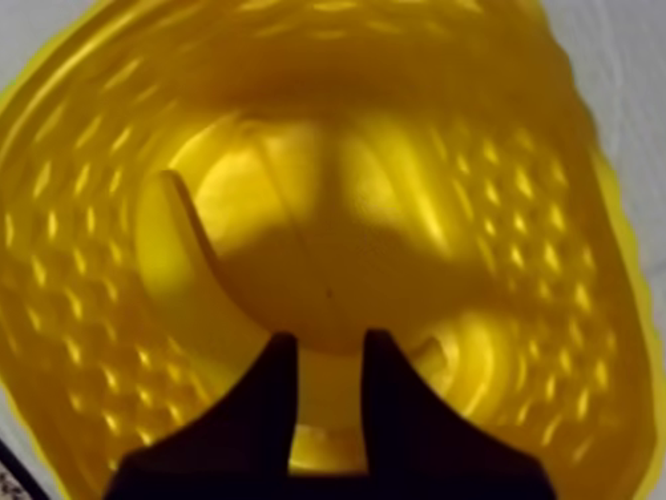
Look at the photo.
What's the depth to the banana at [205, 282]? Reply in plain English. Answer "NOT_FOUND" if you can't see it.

Around 21.4 cm.

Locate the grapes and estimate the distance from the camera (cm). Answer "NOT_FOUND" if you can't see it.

NOT_FOUND

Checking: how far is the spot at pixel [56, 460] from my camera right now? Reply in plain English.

It's 13.2 cm away.

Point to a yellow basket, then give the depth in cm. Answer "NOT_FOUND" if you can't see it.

[48, 253], 16.5 cm

